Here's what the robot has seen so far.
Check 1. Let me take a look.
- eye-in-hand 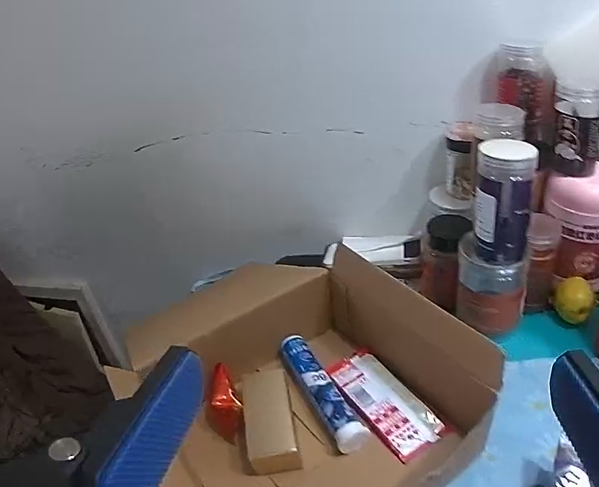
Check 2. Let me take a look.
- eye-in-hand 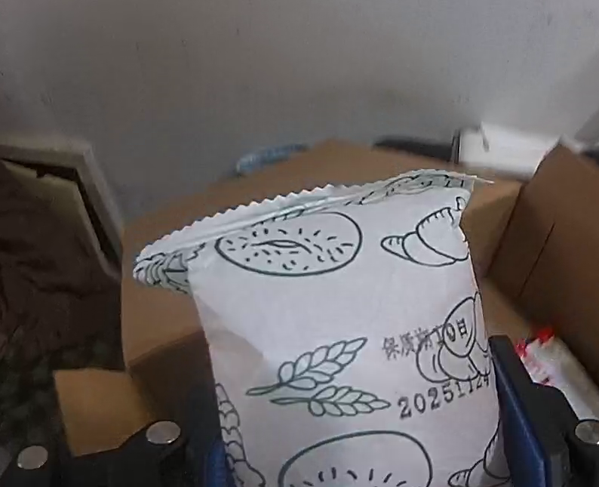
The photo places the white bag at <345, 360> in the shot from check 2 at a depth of 7.6 cm.
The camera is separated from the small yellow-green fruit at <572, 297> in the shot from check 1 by 47.1 cm.
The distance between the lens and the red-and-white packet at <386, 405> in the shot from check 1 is 42.7 cm.
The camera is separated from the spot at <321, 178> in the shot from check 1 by 65.9 cm.
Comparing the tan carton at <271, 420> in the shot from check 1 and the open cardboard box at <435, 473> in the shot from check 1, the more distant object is the tan carton.
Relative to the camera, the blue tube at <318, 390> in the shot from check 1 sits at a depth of 43.4 cm.
